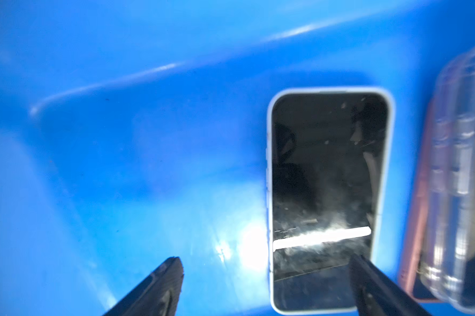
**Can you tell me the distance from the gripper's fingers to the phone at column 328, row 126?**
84 millimetres

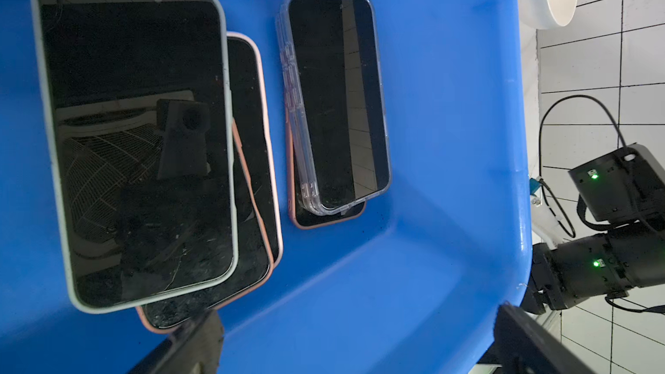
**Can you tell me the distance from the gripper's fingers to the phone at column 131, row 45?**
153 millimetres

